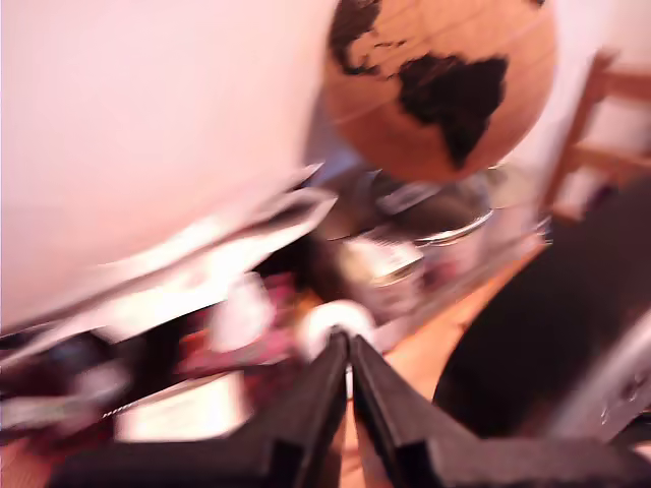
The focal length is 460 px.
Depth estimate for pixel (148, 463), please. about 5.5 centimeters
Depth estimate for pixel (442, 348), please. about 59.3 centimeters
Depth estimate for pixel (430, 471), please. about 5.3 centimeters
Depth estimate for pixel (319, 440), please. about 8.6 centimeters
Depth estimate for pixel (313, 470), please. about 8.2 centimeters
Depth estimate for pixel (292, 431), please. about 8.1 centimeters
